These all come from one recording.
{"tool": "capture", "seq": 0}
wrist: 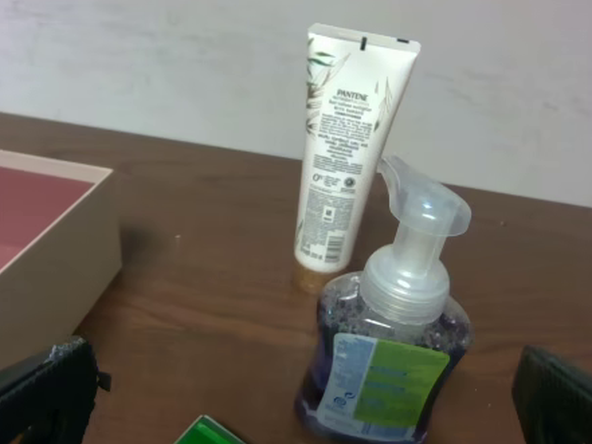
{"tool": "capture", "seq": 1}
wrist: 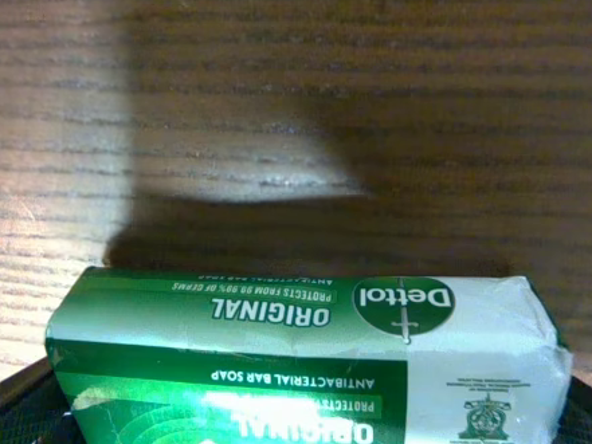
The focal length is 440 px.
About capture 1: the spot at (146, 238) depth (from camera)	9.2 centimetres
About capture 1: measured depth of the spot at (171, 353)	7.0 centimetres
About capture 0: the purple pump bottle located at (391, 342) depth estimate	20.5 centimetres
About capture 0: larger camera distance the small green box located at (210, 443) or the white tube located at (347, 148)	the white tube
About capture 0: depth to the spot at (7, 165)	33.4 centimetres
